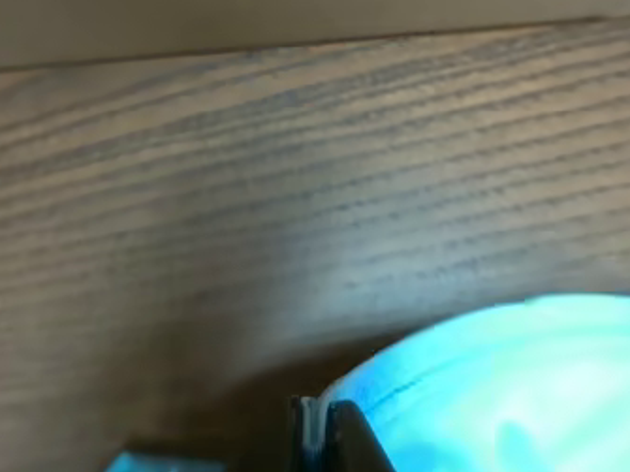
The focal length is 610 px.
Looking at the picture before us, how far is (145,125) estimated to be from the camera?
196 mm

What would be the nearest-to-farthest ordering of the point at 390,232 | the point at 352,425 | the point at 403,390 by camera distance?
the point at 352,425 < the point at 403,390 < the point at 390,232

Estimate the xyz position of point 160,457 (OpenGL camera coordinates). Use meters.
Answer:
(-0.045, -0.064, -0.179)

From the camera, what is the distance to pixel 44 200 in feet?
0.625

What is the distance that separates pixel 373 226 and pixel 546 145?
0.064 meters

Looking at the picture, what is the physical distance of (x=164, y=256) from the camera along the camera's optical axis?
18.9 cm

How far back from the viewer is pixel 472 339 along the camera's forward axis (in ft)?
0.583

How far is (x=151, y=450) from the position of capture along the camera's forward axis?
179 millimetres

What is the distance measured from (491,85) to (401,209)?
53mm

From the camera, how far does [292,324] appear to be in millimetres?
187

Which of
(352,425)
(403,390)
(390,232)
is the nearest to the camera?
(352,425)

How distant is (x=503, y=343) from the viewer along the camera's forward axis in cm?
17.9

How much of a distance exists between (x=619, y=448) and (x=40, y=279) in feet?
0.584

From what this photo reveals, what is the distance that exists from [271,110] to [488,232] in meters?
0.080

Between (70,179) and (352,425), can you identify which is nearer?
(352,425)

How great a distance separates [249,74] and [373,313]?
0.087m

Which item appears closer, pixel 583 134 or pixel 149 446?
pixel 149 446

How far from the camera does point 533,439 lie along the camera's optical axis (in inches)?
6.84

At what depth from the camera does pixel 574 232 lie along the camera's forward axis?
0.640 feet

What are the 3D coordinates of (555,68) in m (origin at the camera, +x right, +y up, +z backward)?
(0.082, 0.057, -0.205)

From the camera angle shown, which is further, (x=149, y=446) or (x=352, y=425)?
(x=149, y=446)

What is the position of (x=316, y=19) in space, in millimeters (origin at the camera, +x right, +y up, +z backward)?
(1, 67, -187)

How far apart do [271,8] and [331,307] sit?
0.091m
